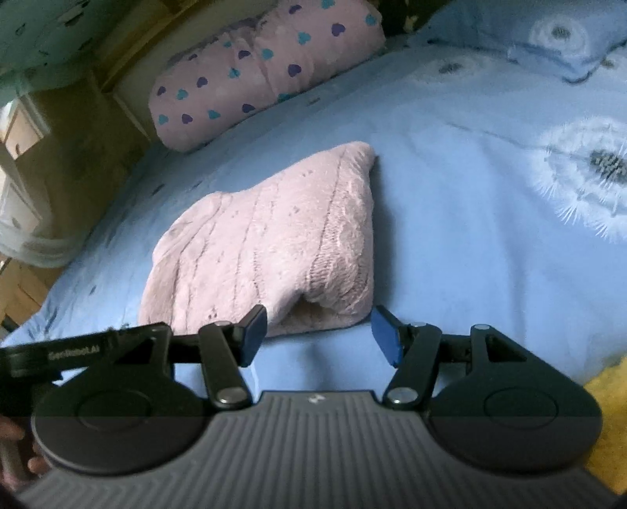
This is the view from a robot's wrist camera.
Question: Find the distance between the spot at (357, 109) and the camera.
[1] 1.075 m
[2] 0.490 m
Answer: [2]

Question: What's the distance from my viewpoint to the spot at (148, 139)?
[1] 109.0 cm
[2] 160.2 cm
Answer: [2]

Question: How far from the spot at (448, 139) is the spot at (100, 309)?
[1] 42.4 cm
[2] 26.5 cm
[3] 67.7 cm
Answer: [3]

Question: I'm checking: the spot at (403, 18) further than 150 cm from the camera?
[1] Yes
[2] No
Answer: [2]

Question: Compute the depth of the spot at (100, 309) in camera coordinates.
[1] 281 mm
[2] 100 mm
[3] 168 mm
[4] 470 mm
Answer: [4]

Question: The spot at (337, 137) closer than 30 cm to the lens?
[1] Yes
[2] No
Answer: [2]

